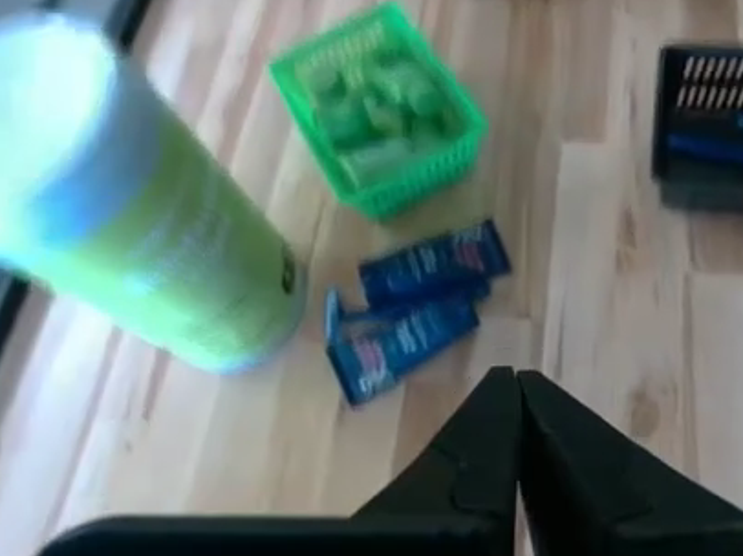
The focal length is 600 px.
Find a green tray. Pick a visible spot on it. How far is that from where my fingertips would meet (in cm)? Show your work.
Where the fingertips would meet: pixel (514, 407), depth ≈ 11.0 cm
Green tray: pixel (376, 30), depth ≈ 46.3 cm
Ahead = object depth - fingertip depth = 46.3 - 11.0 = 35.3 cm
Right of the fingertips ≈ -7.5 cm
Down from the fingertips ≈ -23.3 cm
Total distance = √(ahead² + right² + down²) = √(35.3² + (-7.5)² + (-23.3)²) = 43.0 cm
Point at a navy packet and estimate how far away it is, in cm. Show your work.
Location: (458, 258)
Edge pixels: (365, 291), (502, 245)
Size in pixels = √((502 - 365)² + (291 - 245)²) = 145 px
True size ≈ 10.1 cm
Distance = focal length × true size / size in pixels = 600 × 10.1 / 145 = 41.8 cm
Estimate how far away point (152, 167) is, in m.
0.261
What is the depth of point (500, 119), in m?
0.471
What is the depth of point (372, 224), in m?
0.450
